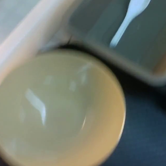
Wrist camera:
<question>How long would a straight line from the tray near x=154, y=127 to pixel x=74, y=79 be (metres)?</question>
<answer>0.180 metres</answer>
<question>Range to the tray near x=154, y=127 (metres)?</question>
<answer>0.447 metres</answer>
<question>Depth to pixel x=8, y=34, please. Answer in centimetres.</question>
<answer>49.9 centimetres</answer>
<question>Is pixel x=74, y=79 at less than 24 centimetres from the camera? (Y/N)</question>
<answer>N</answer>
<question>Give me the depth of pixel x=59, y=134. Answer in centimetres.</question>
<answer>42.8 centimetres</answer>
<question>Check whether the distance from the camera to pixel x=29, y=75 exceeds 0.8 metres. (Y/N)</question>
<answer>N</answer>
